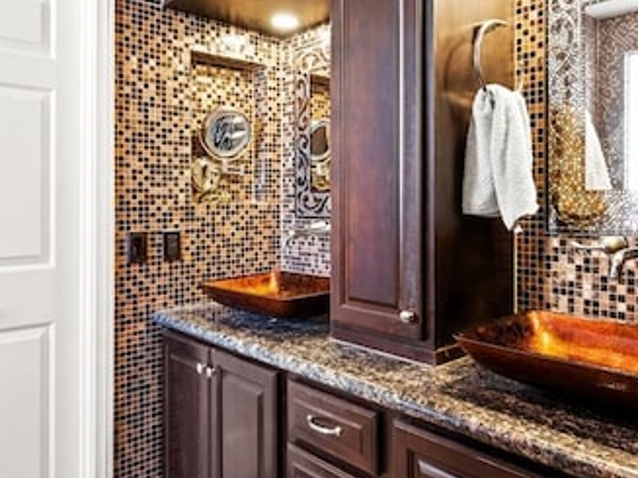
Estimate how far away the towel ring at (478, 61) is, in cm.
160.7
